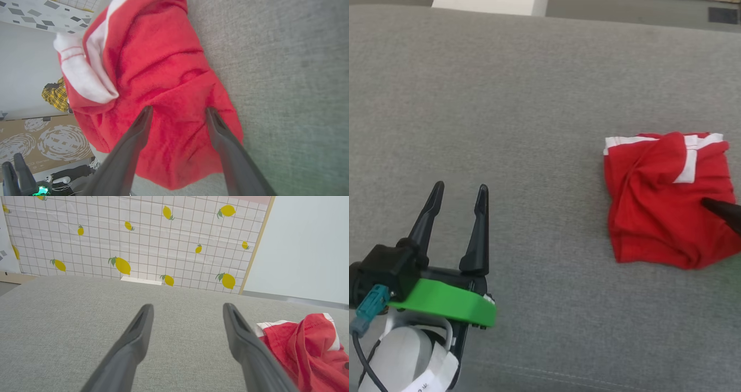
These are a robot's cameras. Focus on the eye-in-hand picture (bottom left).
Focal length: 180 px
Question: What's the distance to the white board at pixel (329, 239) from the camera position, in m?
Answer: approx. 0.965 meters

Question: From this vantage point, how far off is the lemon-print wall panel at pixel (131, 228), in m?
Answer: approx. 0.852 meters

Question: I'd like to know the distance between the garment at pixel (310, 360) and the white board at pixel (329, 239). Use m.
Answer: approx. 1.134 meters

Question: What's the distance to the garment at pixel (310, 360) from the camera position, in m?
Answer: approx. 0.204 meters

